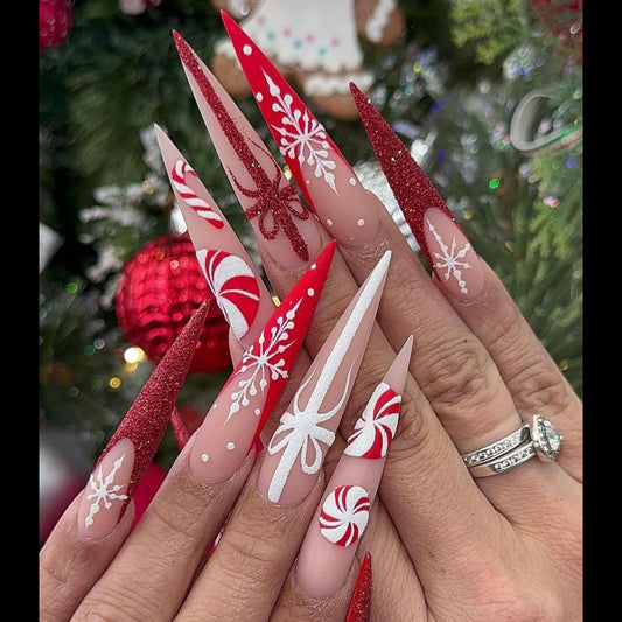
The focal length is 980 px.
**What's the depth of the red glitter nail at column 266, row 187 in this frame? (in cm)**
21.4

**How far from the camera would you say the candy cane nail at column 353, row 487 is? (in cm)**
21.2

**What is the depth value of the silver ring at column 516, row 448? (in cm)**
22.4

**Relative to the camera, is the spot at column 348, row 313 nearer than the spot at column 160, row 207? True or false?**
True

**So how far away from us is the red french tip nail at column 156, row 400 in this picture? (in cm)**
21.1

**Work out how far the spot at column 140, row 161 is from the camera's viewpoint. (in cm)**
25.4

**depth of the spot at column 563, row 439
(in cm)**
23.3

